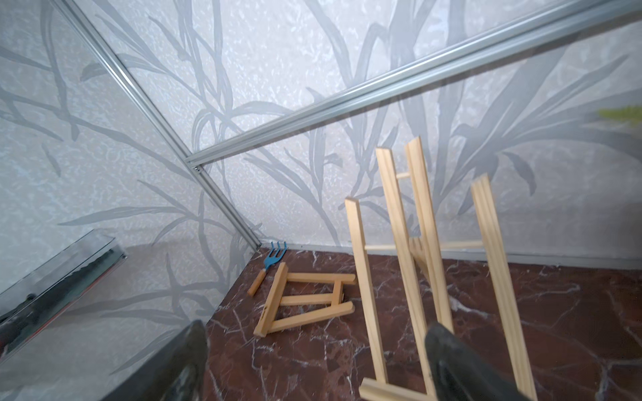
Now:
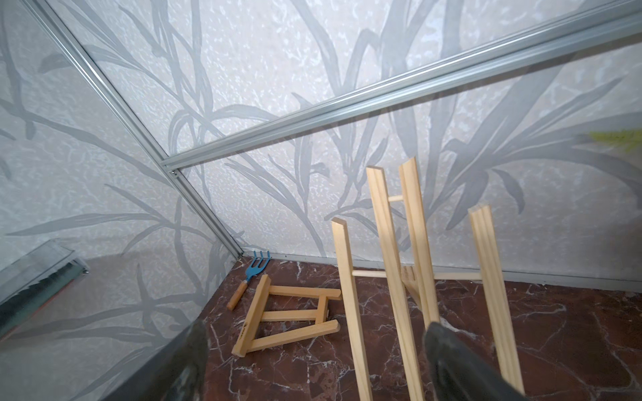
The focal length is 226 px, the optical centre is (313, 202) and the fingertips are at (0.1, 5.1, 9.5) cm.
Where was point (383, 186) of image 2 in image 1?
[391, 165]
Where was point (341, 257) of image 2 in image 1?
[353, 234]
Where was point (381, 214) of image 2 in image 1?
[390, 191]
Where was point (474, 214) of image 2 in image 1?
[475, 185]
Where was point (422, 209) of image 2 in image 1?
[428, 185]
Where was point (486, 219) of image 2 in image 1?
[483, 187]
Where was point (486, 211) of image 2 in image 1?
[485, 182]
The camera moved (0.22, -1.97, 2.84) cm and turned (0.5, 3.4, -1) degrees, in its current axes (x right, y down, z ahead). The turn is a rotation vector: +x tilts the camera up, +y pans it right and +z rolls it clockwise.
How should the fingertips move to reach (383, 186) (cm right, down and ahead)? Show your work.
Match in image 1: (391, 165)
Lens distortion: small
Corrected for the turn = (391, 165) rotated by (-0.5, -3.4, 1) degrees = (377, 169)
Parallax in y = 169 − 186 = -17 px
Pixels from centre = 169 − 202 = -33 px
Depth = (focal length × move down − pixels from centre × move ahead) ÷ parallax = (226 × (-1.97) − (-33) × 2.84) ÷ (-17) = (-445.22 − (-93.72)) ÷ (-17) = -351.5 ÷ (-17) = 20.7 cm
Right of the camera ≈ 6.4 cm
Down from the camera ≈ -1.3 cm
From the fingertips = (right, down, depth) − fingertips = (6.4, -1.3, 20.7) − (0.1, 5.1, 9.5) = (6.3, -6.4, 11.2) cm
Between the fingers? no
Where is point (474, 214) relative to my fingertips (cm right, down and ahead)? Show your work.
Match in image 1: (475, 185)
Lens distortion: small, but non-square pixels can throw off triangulation
Estimated depth ≈ 17.1 cm
Right of the camera ≈ 12.3 cm
Down from the camera ≈ 0.8 cm
From the fingertips = (right, down, depth) − fingertips = (12.3, 0.8, 17.1) − (0.1, 5.1, 9.5) = (12.2, -4.3, 7.6) cm
Between the fingers? no
